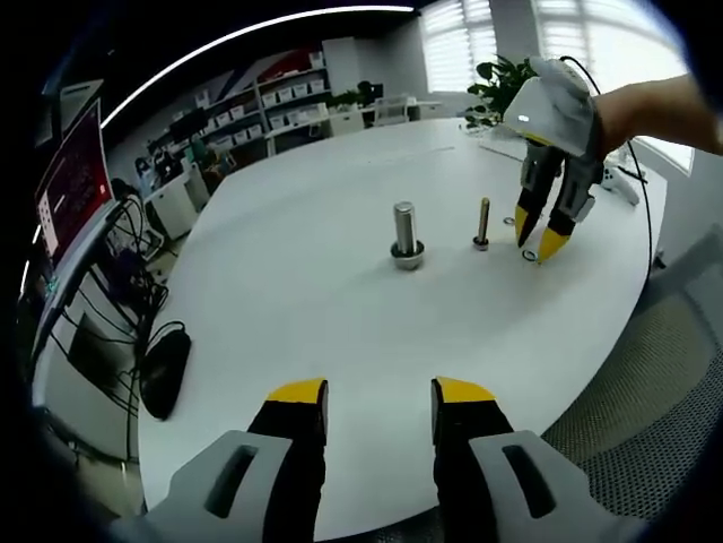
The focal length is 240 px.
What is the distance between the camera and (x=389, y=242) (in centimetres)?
29.4

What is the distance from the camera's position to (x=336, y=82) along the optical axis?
395.3cm

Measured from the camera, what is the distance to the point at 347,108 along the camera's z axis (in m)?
2.890

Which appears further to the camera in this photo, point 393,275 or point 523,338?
point 393,275

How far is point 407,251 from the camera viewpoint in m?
0.241

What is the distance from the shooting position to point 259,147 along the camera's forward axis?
4.101 metres

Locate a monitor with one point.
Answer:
[70, 188]

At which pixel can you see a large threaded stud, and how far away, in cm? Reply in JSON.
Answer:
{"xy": [403, 231], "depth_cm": 22.6}

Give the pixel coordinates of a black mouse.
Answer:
(162, 368)

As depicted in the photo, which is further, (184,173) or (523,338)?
(184,173)

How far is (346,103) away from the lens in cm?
288.3

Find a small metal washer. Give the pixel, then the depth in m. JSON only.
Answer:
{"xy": [530, 257], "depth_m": 0.236}

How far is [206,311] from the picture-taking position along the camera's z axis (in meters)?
0.256

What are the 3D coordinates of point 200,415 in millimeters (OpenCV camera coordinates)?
(-168, 134, 153)

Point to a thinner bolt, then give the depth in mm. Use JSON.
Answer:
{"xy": [482, 223], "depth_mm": 238}

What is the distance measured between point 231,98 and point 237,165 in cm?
186.5

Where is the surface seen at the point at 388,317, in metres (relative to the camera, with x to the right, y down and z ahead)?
(0.012, 0.038, 0.213)

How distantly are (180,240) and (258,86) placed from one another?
12.739 ft

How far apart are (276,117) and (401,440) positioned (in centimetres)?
582.7

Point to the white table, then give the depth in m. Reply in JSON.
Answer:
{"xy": [294, 283], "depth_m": 0.266}

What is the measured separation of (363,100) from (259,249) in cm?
372.3

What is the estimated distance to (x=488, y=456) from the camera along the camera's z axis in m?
0.050
